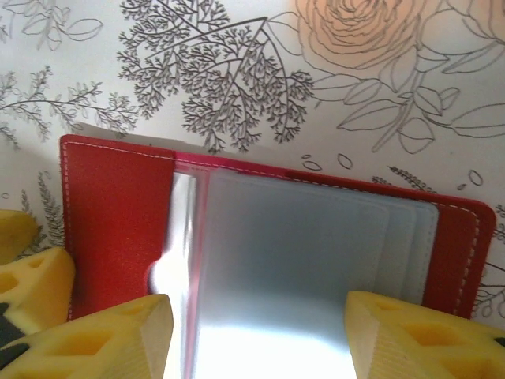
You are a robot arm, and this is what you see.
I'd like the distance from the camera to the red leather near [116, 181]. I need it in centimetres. 12.6
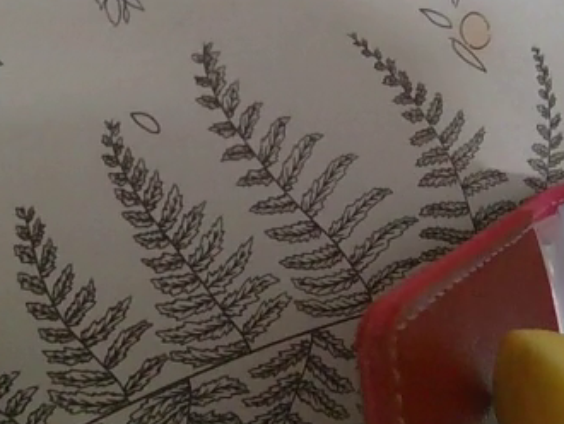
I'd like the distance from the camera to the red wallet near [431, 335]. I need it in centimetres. 8.8
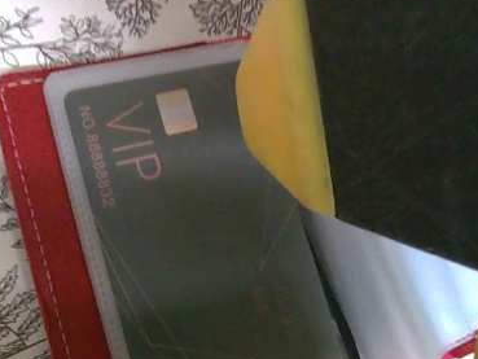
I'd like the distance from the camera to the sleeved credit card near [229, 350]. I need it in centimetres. 12.3
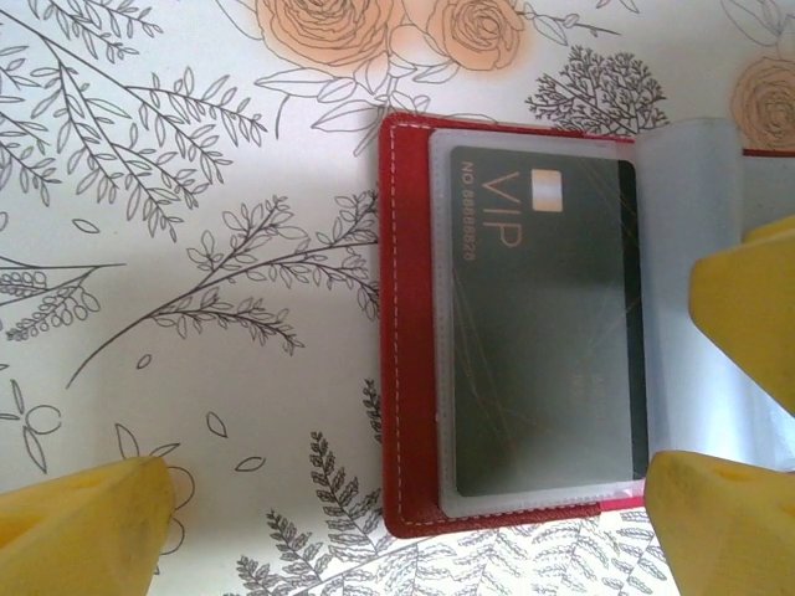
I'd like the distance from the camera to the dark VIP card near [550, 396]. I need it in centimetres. 12.2
